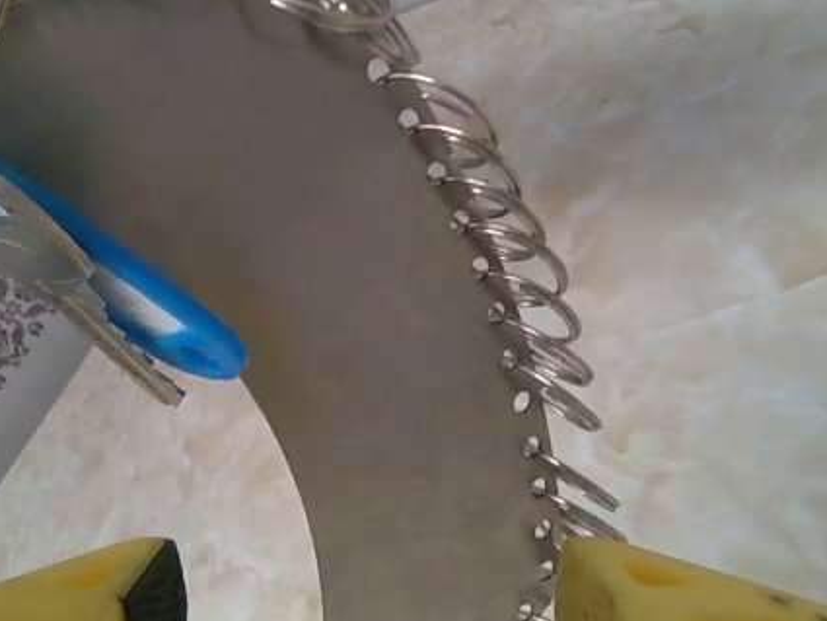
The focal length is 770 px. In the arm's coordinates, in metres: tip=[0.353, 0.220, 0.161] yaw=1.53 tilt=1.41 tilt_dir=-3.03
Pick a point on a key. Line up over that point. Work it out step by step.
Key: at (86, 294)
Spot straight below the gripper: below the image
Offset right in the image ≈ -0.016 m
Offset up in the image ≈ 0.030 m
Image right, in the arm's axes = (cos(yaw), sin(yaw)) = (cos(1.53), sin(1.53)) = (0.041, 0.999)
Image up, in the arm's axes = (-sin(yaw), cos(yaw)) = (-0.999, 0.041)
Move = offset right × image right + offset up × image up = -0.016 × (0.041, 0.999) + 0.030 × (-0.999, 0.041) = (-0.031, -0.015) m
Goal = tip + move = (0.353, 0.220) + (-0.031, -0.015) = (0.322, 0.205) m
Length of the move = √((-0.031)² + (-0.015)²) = 0.034 m
Lined up before the move (within 0.02 m)? 0.034 ≥ 0.02, so no
